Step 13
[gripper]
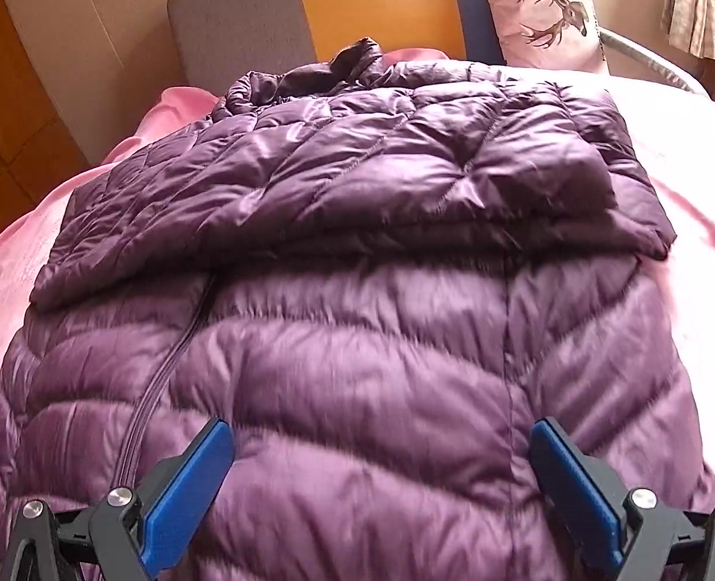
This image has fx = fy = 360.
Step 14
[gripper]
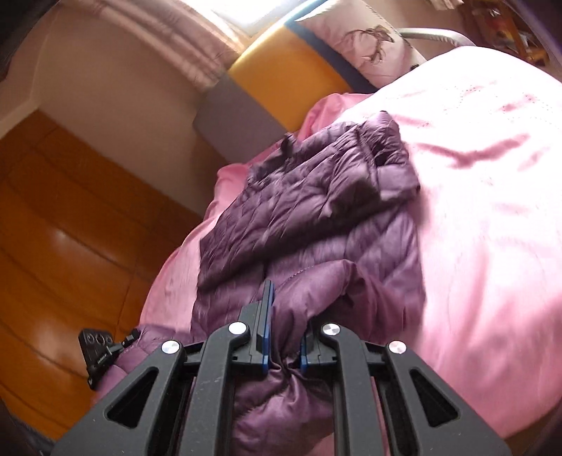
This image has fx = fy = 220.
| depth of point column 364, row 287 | 11.2 centimetres. |
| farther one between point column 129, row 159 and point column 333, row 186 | Point column 129, row 159. |
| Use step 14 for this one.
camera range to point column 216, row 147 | 112.8 centimetres. |
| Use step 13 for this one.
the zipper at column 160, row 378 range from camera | 13.9 centimetres. |
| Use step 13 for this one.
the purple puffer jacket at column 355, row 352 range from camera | 12.7 centimetres. |
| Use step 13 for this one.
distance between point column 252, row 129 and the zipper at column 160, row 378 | 16.7 centimetres. |
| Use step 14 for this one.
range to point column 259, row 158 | 108.3 centimetres. |
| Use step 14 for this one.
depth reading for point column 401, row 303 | 14.6 centimetres. |
